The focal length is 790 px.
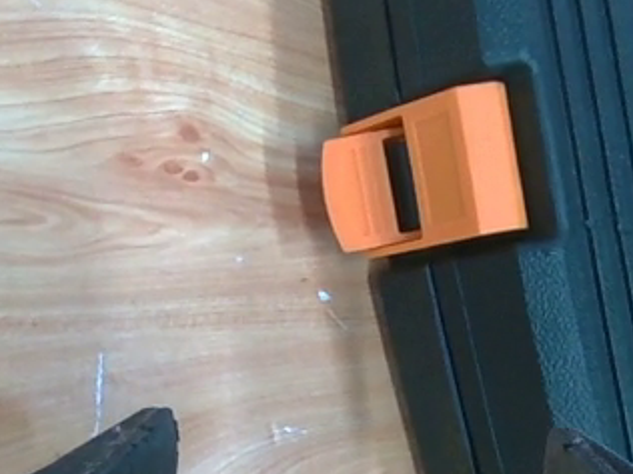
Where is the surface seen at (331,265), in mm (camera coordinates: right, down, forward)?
(5, 9, 230)

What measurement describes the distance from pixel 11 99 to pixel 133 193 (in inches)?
1.36

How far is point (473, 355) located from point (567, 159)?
5.5 centimetres

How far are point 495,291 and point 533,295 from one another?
1.0 cm

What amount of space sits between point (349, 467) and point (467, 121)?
0.10 m

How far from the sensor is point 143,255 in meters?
0.20

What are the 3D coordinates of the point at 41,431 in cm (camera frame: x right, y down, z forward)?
(-6.3, 4.5, 17.9)

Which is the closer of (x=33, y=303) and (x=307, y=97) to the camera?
(x=33, y=303)

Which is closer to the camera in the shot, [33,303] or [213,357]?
[33,303]

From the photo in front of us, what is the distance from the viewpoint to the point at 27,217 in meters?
0.19

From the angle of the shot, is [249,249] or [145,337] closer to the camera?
[145,337]

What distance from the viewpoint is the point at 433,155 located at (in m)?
0.20

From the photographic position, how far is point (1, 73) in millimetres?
189

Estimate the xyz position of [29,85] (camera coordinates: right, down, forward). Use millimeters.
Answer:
(-67, -35, 192)

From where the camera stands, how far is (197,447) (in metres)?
0.20

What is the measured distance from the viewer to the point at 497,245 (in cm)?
19.3

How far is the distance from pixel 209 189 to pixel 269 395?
5.8 centimetres

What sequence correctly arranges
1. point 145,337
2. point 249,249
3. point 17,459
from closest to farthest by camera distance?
point 17,459 → point 145,337 → point 249,249

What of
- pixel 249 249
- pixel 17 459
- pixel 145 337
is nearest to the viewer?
pixel 17 459

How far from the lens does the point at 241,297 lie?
213mm

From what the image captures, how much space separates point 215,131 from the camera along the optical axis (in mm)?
217

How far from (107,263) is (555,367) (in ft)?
0.37

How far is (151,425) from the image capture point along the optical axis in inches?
5.34
